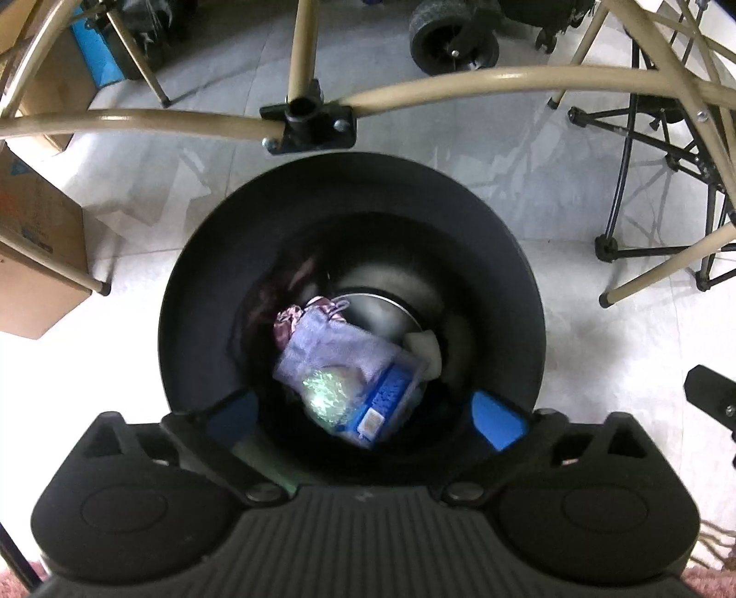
What depth would a depth sensor at the camera report for the white scrap located at <426, 347>, in inches?
Answer: About 15.1 in from the camera.
Guess how far point <83, 257> is from the lens. (Unit: inches)
Answer: Looks like 18.3 in.
The white scrap located at <426, 347> and the pale tiled floor located at <598, 368>: distance, in inches?
Answer: 11.8 in or so.
In this picture, how far from the camera is the pink crumpled scrap located at <289, 322>, in inches?
Answer: Estimated at 14.0 in.
Check which of the black trash bin located at <192, 295> and the shiny crumpled wrapper located at <326, 391> is farther from the camera.
Answer: The shiny crumpled wrapper sits farther back.
what is distance of the blue packet located at <382, 407> to the camera
(Unit: inches)
Answer: Its depth is about 12.4 in.
